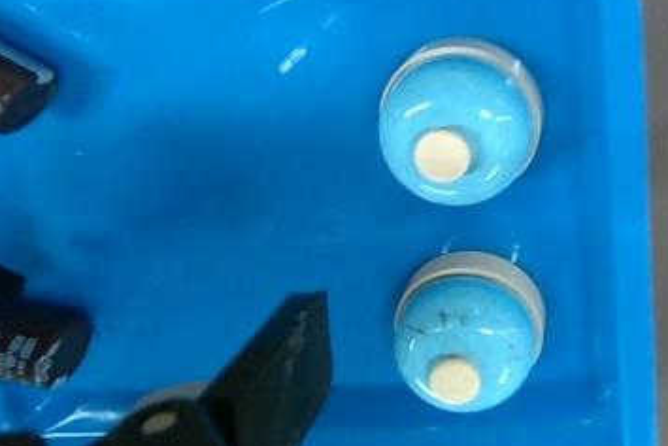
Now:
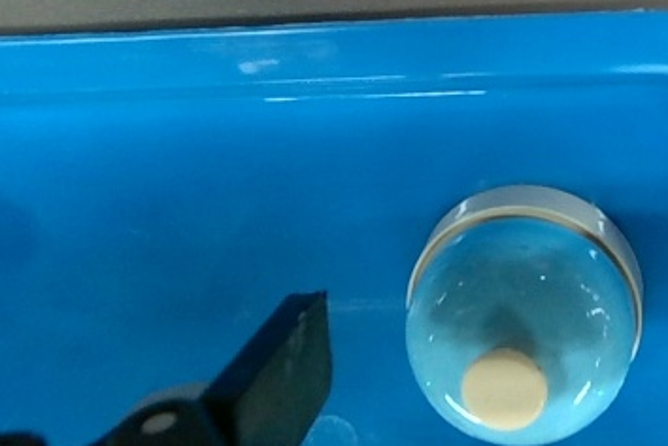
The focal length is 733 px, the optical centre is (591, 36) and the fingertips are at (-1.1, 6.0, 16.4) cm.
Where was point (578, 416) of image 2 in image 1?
[493, 184]
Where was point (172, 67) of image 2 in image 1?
out of view
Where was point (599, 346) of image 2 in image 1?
[507, 141]
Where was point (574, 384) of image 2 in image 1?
[490, 163]
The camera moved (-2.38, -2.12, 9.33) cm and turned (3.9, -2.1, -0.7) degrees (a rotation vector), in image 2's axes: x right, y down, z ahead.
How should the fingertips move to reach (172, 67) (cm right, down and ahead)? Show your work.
In image 1: out of view, so can't triangulate
Estimated depth ~ 16.3 cm
Right of the camera = (x - centre x) * depth / focal length = (172 - 591) * 16.3 / 733 = -9.3 cm
Down from the camera = (y - centre y) * depth / focal length = (67 - 36) * 16.3 / 733 = 0.7 cm
From the fingertips = (right, down, depth) - fingertips = (-9.3, 0.7, 16.3) - (-1.1, 6.0, 16.4) = (-8.2, -5.3, -0.1) cm
Is that point where the fingertips would close? no
